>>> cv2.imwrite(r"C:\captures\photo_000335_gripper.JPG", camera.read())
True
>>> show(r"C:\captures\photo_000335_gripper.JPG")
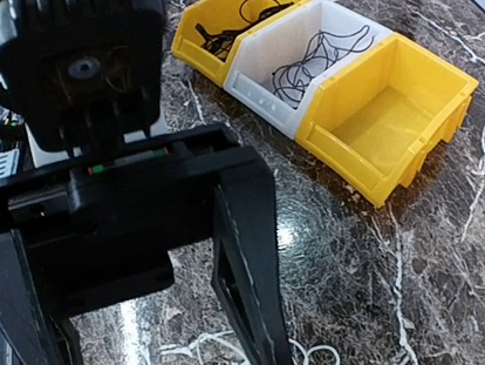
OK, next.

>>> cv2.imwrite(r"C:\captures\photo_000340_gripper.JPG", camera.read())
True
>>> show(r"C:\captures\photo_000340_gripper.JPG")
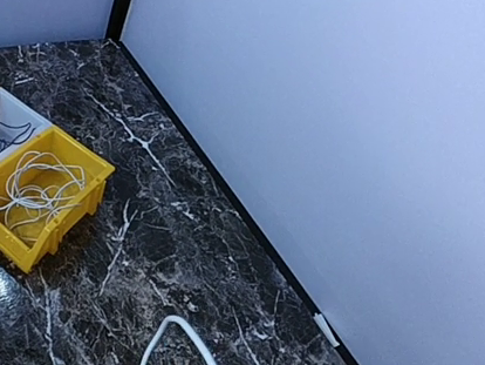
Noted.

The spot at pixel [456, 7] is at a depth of 38.6 cm.
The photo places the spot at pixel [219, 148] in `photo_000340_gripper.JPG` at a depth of 74.0 cm.
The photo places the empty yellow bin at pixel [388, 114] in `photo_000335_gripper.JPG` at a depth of 46.5 cm.
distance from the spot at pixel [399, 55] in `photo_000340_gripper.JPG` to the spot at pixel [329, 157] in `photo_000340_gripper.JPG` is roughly 18.0 cm
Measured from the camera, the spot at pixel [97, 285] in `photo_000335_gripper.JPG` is 15.5 cm away.
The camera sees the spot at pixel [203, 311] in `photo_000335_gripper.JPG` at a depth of 36.1 cm.
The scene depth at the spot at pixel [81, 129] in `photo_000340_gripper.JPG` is 65.7 cm.
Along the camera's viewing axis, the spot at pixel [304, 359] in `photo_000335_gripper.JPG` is 32.5 cm out.
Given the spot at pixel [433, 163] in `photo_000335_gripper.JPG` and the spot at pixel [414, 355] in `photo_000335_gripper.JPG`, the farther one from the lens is the spot at pixel [433, 163] in `photo_000335_gripper.JPG`.
